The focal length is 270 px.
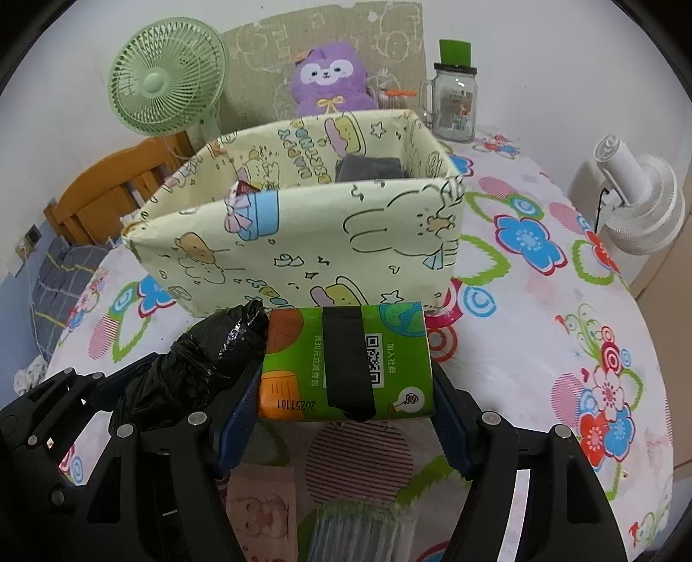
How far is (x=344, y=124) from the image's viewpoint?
20.2 centimetres

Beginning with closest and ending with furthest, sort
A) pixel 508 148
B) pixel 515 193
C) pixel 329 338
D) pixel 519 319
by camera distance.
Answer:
1. pixel 329 338
2. pixel 519 319
3. pixel 515 193
4. pixel 508 148

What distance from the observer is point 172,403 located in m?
0.10

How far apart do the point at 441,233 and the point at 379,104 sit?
419 mm

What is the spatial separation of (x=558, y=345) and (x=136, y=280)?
41.9 centimetres

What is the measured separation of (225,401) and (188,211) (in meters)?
0.09

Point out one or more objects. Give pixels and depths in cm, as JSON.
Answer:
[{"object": "green tissue pack", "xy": [346, 359], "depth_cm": 10.5}, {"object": "box", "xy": [303, 241], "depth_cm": 12.3}]

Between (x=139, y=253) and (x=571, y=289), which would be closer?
(x=139, y=253)

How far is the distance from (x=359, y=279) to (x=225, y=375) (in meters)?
0.09

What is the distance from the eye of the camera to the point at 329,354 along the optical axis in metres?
0.11

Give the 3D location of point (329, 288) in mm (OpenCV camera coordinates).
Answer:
(-8, -4, 151)

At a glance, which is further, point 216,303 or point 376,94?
point 376,94

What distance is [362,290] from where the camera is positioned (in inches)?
5.97

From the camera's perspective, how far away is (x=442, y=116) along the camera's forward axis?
0.34 m

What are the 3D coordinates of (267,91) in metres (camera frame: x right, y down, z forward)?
(-0.161, -0.434, 0.422)

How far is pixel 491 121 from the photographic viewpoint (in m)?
0.42

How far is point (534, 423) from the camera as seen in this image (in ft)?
0.38

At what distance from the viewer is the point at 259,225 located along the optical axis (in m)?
0.11
